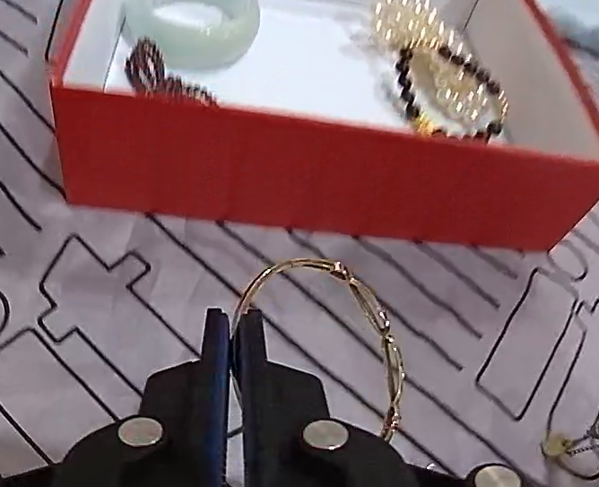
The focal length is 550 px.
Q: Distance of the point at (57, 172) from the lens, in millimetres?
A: Approx. 214 millimetres
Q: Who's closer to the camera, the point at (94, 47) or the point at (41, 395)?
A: The point at (41, 395)
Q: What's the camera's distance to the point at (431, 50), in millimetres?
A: Approx. 280 millimetres
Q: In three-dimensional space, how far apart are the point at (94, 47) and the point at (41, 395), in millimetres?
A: Approx. 144 millimetres
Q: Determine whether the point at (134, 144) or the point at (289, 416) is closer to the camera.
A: The point at (289, 416)
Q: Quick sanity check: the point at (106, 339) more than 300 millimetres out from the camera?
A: No
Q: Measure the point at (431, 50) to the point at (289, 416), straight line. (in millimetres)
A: Approx. 243 millimetres
